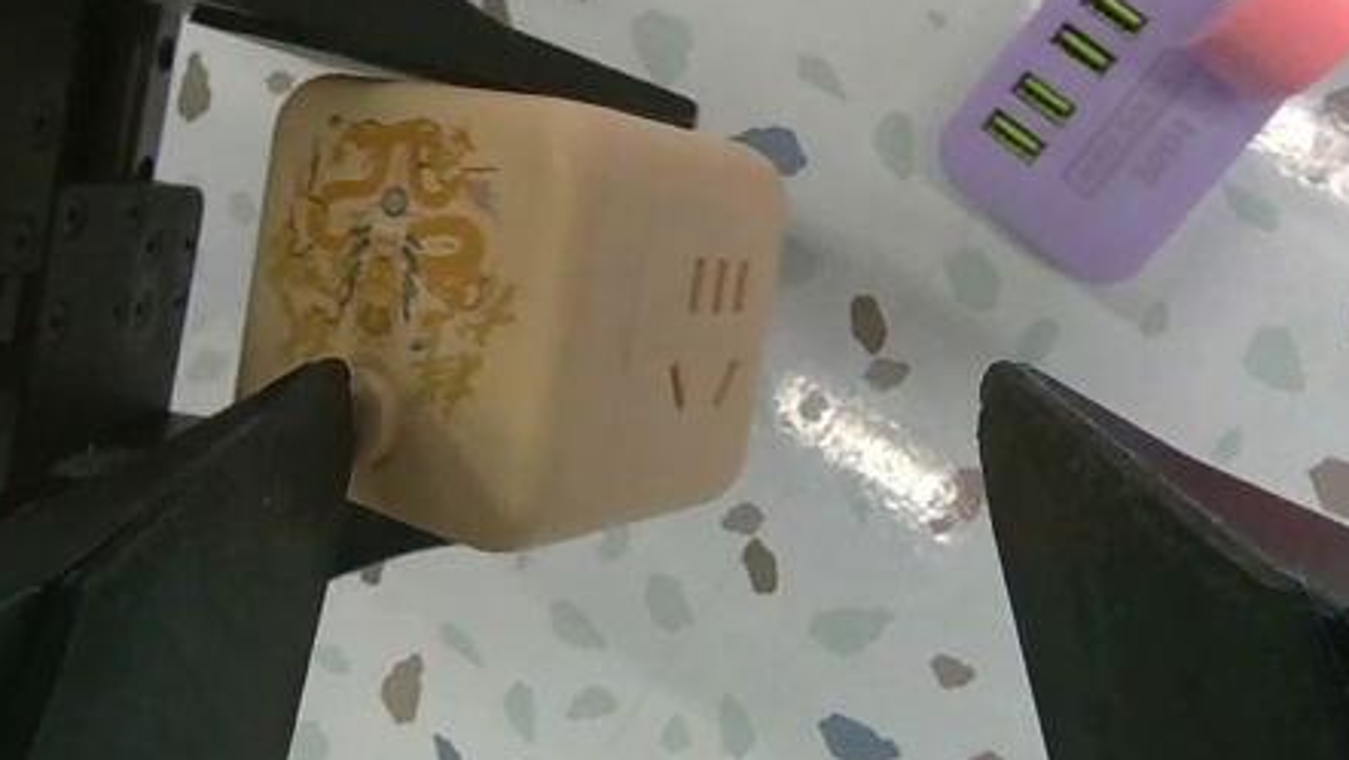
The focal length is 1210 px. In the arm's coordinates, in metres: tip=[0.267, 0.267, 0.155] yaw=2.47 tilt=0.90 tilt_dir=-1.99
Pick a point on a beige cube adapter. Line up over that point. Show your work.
Beige cube adapter: pixel (544, 273)
Going straight down, the gripper lands at: (710, 372)
Gap right in the image ≈ -0.011 m
Gap up in the image ≈ 0.015 m
Image right, in the arm's axes = (cos(yaw), sin(yaw)) = (cos(2.47), sin(2.47)) = (-0.783, 0.622)
Image up, in the arm's axes = (-sin(yaw), cos(yaw)) = (-0.622, -0.783)
Move = gap right · image right + gap up · image up = -0.011 · (-0.783, 0.622) + 0.015 · (-0.622, -0.783) = (-0.001, -0.019) m
Goal = tip + move = (0.267, 0.267) + (-0.001, -0.019) = (0.266, 0.248) m
Length of the move = √((-0.001)² + (-0.019)²) = 0.019 m
Already lined up (within 0.02 m)? 0.019 < 0.02, so yes
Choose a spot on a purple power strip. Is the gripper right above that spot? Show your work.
Purple power strip: pixel (1094, 190)
Going straight down, the gripper lands at: (710, 372)
Gap right in the image ≈ 0.054 m
Gap up in the image ≈ 0.029 m
Image right, in the arm's axes = (cos(yaw), sin(yaw)) = (cos(2.47), sin(2.47)) = (-0.783, 0.622)
Image up, in the arm's axes = (-sin(yaw), cos(yaw)) = (-0.622, -0.783)
Move = gap right · image right + gap up · image up = 0.054 · (-0.783, 0.622) + 0.029 · (-0.622, -0.783) = (-0.060, 0.011) m
Goal = tip + move = (0.267, 0.267) + (-0.060, 0.011) = (0.207, 0.278) m
Length of the move = √((-0.060)² + 0.011²) = 0.061 m
Lined up (within 0.02 m)? 0.061 ≥ 0.02, so no
